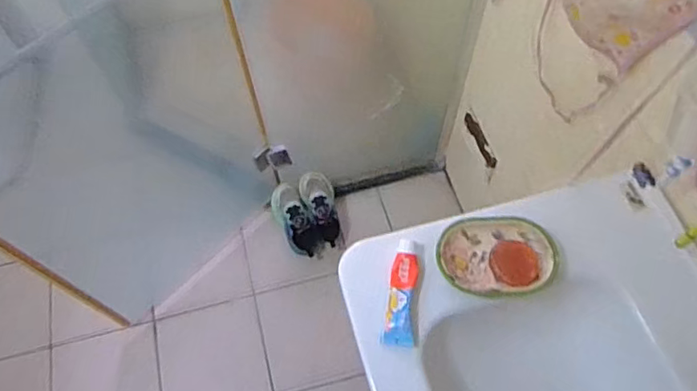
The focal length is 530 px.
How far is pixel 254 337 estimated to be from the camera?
1.576 m

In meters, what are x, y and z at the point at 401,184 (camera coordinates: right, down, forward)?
(0.176, -0.036, 1.798)

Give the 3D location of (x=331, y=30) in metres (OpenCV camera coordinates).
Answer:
(-0.054, -0.526, 1.702)

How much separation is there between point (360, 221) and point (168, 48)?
97.5 centimetres

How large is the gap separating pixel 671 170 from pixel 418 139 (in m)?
1.126

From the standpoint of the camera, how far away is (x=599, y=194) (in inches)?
31.20

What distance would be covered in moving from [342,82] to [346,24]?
0.592ft

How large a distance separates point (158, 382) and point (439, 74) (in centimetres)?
125.3

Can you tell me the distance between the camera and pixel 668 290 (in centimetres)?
72.9

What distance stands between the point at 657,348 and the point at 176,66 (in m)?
1.785

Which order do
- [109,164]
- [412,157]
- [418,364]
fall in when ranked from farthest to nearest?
1. [109,164]
2. [412,157]
3. [418,364]

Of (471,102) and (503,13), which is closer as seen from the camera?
(503,13)

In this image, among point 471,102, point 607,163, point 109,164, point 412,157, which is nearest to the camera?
point 607,163

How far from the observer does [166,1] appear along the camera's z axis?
1935mm

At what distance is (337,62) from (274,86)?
0.711 ft

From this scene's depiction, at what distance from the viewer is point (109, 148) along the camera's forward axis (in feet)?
6.521

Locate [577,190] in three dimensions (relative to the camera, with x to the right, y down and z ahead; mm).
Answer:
(338, -8, 805)

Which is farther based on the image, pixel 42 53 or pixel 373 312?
pixel 42 53

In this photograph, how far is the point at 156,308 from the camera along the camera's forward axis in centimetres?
161.7

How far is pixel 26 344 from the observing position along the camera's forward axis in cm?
163.5

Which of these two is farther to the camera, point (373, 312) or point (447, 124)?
point (447, 124)

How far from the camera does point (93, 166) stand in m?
1.982

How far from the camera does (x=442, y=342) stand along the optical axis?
2.428 feet
